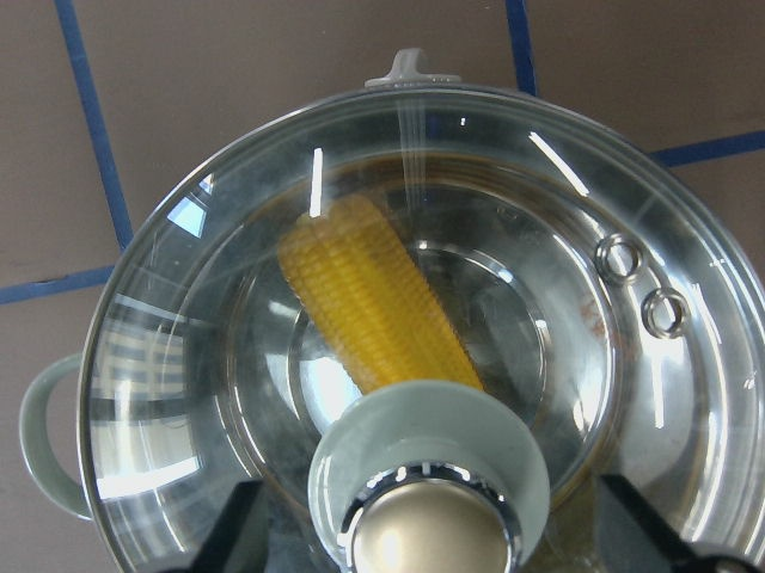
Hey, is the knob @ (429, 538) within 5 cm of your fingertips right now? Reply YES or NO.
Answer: YES
